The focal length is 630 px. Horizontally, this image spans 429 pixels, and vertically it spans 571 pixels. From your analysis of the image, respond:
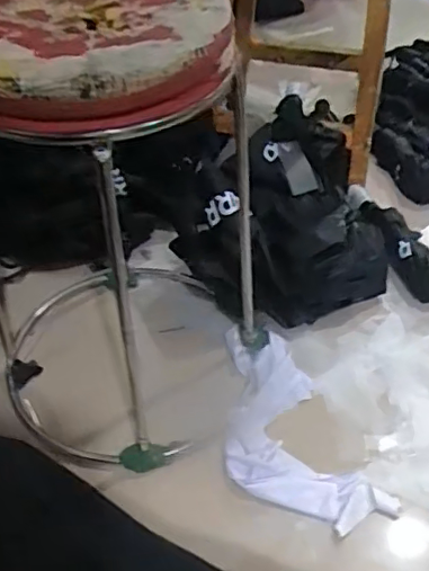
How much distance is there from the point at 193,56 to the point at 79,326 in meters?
0.553

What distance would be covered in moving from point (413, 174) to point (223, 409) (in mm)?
631

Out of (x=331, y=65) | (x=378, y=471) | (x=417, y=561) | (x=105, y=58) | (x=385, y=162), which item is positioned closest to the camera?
(x=105, y=58)

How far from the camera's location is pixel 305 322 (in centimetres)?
96.0

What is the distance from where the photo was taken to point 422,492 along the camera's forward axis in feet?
2.463

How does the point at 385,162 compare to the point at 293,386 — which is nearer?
the point at 293,386

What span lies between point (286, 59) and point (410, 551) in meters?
1.072

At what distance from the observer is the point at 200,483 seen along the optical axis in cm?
75.6

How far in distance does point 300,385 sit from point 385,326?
187 mm

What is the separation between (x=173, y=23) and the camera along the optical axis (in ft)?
1.799

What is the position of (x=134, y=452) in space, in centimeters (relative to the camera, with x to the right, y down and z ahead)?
(-10.0, 21.0, 77.3)

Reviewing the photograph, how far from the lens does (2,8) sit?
22.54 inches

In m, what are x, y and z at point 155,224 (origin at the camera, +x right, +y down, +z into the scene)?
(-0.100, -0.102, 1.108)

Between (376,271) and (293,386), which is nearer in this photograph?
(293,386)

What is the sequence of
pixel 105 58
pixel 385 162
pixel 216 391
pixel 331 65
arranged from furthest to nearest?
pixel 331 65 → pixel 385 162 → pixel 216 391 → pixel 105 58

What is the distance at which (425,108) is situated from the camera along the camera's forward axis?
4.212 feet

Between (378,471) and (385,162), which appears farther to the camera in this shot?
(385,162)

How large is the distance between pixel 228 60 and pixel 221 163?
1.751 ft

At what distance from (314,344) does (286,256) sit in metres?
0.146

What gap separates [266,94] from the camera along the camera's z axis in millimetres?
1517

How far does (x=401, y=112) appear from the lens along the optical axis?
1298 mm

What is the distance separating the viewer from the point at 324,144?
108.9 centimetres

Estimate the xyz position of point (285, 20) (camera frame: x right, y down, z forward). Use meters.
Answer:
(0.199, -0.725, 1.833)
